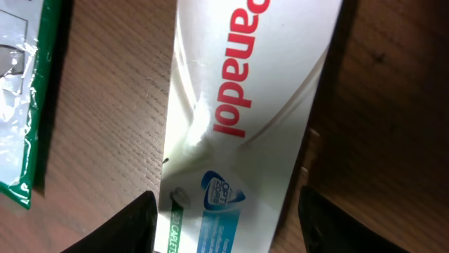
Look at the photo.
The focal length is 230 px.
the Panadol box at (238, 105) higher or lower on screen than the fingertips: Higher.
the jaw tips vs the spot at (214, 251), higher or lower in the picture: Higher.
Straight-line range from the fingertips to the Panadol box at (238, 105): 5 cm.
